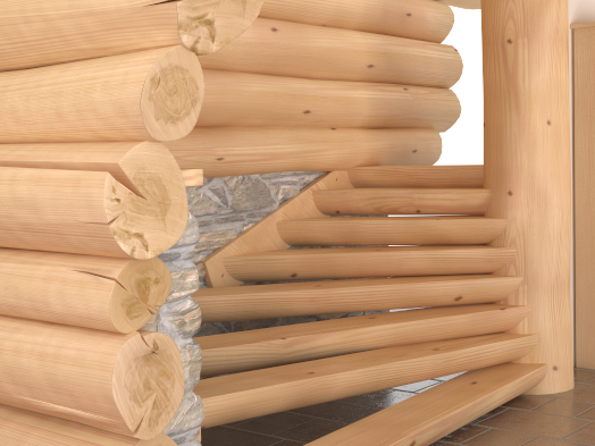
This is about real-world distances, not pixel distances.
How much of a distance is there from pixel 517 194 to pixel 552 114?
1.84 ft

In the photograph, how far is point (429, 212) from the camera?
6.68 metres

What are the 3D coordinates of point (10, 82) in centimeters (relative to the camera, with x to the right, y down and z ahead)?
(-124, -61, 436)

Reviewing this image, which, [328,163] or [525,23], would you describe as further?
[328,163]

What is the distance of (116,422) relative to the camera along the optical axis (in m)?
3.88

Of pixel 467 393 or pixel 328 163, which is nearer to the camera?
pixel 467 393

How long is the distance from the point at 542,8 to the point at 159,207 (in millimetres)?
3344

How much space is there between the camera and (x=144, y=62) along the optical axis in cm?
377

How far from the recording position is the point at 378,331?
5.76m

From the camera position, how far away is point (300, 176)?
6.81m

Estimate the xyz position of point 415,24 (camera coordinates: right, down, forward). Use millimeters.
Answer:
(894, -1511, 7620)

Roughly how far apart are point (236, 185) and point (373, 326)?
4.16ft

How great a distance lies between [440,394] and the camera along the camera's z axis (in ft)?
18.5

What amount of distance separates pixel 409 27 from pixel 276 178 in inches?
71.8

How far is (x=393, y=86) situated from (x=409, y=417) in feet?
9.92

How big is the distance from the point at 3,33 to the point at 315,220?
2.75 meters

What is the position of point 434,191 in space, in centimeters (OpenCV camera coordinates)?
(89, -21, 656)

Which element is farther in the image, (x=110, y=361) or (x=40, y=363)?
(x=40, y=363)

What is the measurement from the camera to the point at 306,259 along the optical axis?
621 centimetres

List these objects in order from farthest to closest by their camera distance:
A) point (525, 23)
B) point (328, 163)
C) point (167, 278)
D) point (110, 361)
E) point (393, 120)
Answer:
1. point (393, 120)
2. point (328, 163)
3. point (525, 23)
4. point (167, 278)
5. point (110, 361)

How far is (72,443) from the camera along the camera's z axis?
162 inches

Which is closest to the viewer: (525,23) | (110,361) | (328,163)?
(110,361)

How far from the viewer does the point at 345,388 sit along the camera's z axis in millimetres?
5167
